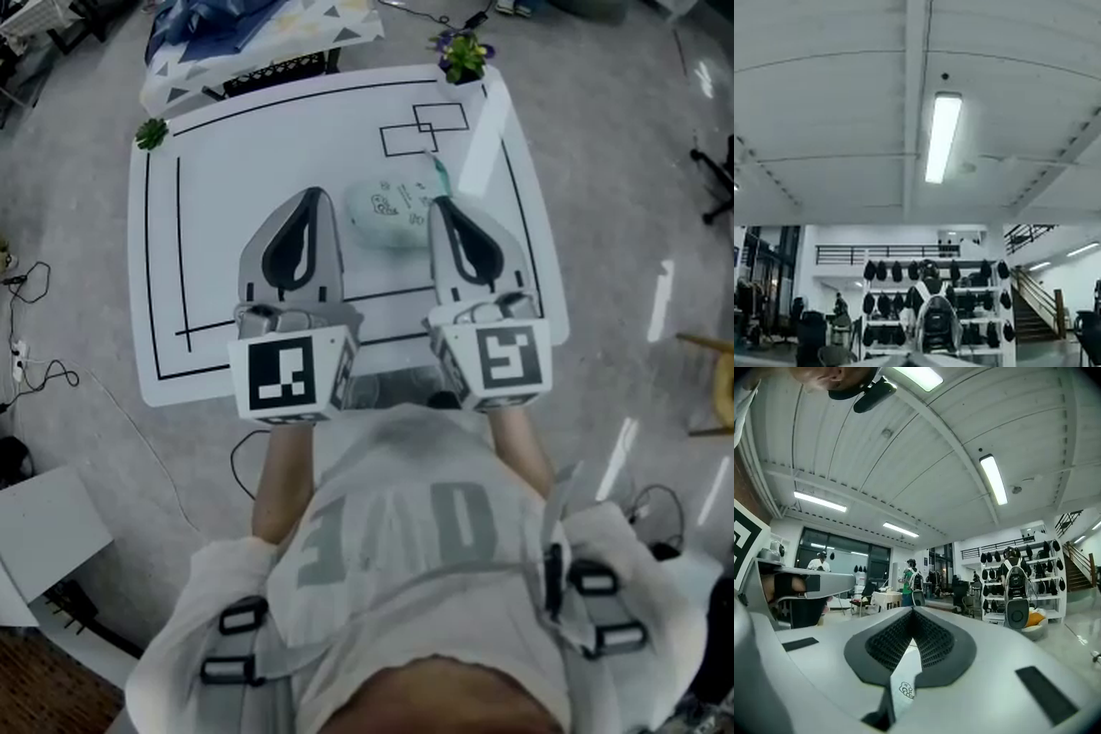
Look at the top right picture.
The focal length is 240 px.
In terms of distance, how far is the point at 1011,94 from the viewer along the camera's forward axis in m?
2.114

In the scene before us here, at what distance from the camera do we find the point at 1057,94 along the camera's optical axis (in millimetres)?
2069

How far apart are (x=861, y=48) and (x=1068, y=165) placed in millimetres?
2573

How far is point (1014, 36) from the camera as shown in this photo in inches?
64.98

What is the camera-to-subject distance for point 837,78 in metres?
1.898

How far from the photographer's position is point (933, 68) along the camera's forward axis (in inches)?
74.86

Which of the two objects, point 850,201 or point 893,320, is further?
point 850,201

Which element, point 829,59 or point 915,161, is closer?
point 829,59

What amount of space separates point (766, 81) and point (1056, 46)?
230.6 centimetres

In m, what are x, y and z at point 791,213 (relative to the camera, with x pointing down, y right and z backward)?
(0.423, -2.093, -3.655)

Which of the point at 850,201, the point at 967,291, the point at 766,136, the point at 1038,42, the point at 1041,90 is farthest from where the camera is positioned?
the point at 850,201

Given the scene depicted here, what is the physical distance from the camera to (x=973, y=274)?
3.121 metres

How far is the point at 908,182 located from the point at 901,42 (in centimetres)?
170.3

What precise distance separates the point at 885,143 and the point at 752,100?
1380mm

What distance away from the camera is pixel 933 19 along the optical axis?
5.129 ft

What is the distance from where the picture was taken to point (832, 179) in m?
3.167

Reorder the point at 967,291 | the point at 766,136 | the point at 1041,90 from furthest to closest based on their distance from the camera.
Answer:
the point at 967,291, the point at 766,136, the point at 1041,90

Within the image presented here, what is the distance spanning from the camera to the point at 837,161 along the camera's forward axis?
9.332 ft

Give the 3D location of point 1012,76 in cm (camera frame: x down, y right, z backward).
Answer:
(-92.1, 79.7, -195.5)

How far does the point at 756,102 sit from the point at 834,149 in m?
0.953

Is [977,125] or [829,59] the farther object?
[977,125]

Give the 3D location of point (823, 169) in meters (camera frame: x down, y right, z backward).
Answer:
(-0.202, -1.196, -2.959)

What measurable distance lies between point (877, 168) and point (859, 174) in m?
0.271
